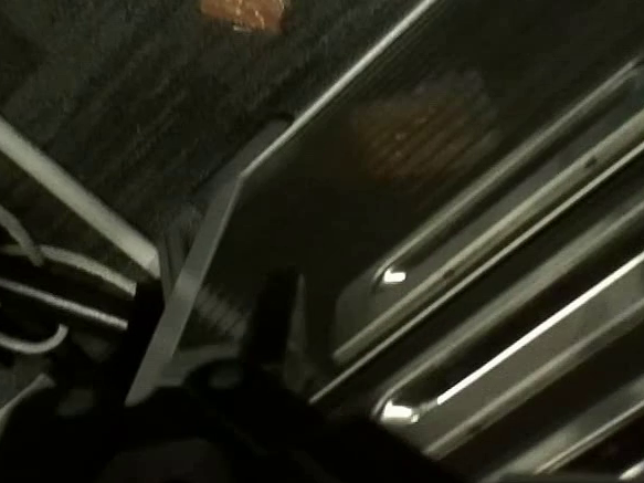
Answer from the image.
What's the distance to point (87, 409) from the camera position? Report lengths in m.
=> about 0.106 m
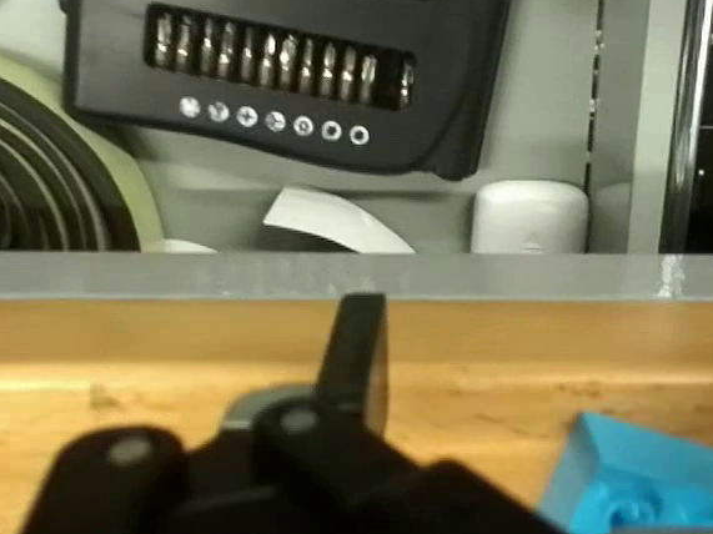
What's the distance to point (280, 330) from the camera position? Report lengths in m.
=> about 0.202 m
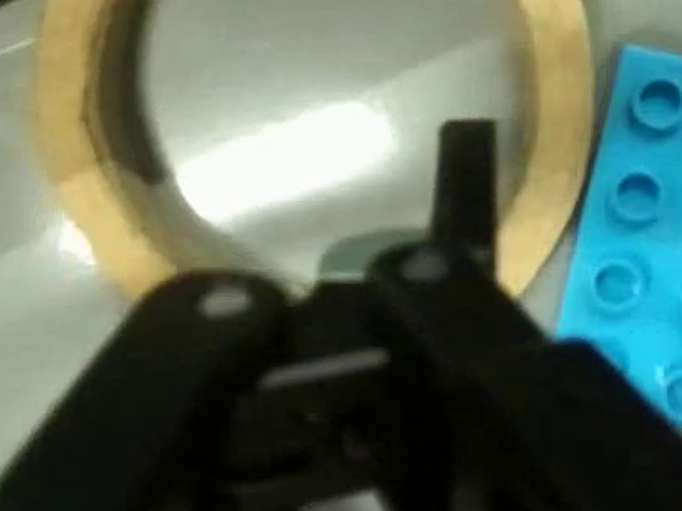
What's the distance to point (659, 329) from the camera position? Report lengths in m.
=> about 0.253 m
